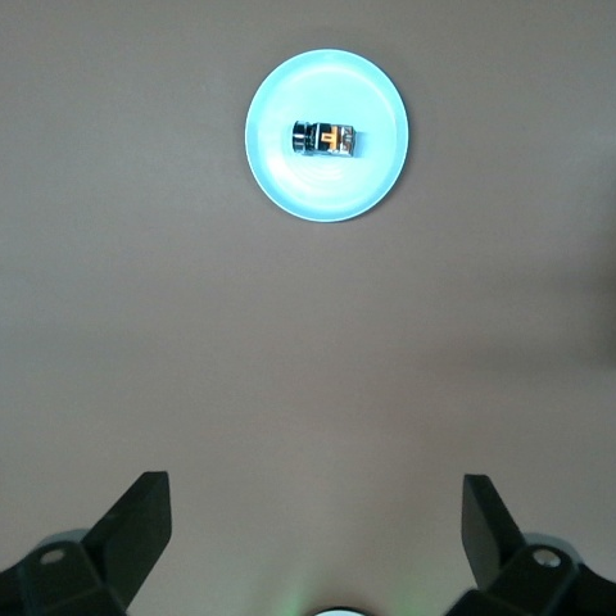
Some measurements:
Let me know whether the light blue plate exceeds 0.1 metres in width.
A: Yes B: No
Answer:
A: Yes
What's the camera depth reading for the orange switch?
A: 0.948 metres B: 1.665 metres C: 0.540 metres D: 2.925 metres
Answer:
C: 0.540 metres
